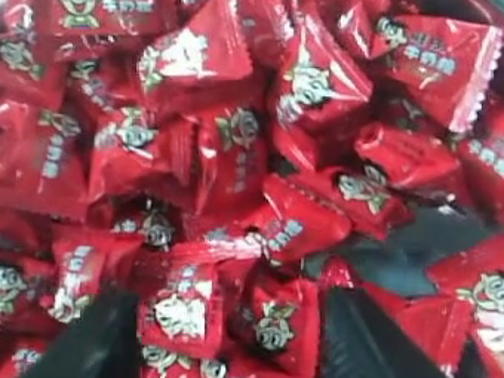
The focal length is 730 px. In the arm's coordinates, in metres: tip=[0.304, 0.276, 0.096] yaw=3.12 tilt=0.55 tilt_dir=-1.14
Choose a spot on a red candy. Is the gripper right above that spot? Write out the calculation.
Red candy: pixel (442, 57)
Spot straight below the gripper: (311, 295)
Error right in the picture: about 0.039 m
Error up in the picture: about 0.068 m
Picture right, in the arm's axes = (cos(yaw), sin(yaw)) = (cos(3.12), sin(3.12)) = (-1.000, 0.022)
Picture up, in the arm's axes = (-sin(yaw), cos(yaw)) = (-0.022, -1.000)
Move = error right * picture right + error up * picture up = 0.039 * (-1.000, 0.022) + 0.068 * (-0.022, -1.000) = (-0.040, -0.067) m
Target = tip + move = (0.304, 0.276) + (-0.040, -0.067) = (0.264, 0.209) m
Length of the move = sqrt((-0.040)^2 + (-0.067)^2) = 0.078 m
Lined up (within 0.02 m)? 0.078 >= 0.02, so no
